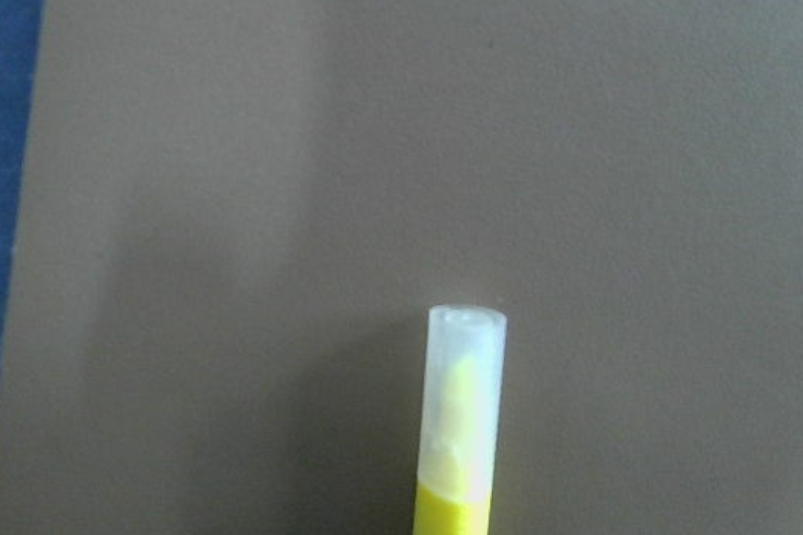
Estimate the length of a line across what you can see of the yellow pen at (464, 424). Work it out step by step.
Actual size ≈ 1.5 cm
Endpoints: (422, 421), (496, 427)
Size in the image = √((496 − 422)² + (427 − 421)²) = 74 px
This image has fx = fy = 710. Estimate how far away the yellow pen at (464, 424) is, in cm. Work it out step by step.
Distance from the camera = focal length × actual size ÷ size in the image = 710 × 1.5 ÷ 74 = 14.4 cm
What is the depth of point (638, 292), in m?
0.153
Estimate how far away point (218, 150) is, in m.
0.149
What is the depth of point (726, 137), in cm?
15.0
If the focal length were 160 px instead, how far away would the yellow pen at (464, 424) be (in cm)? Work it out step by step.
Distance from the camera = focal length × actual size ÷ size in the image = 160 × 1.5 ÷ 74 = 3.2 cm
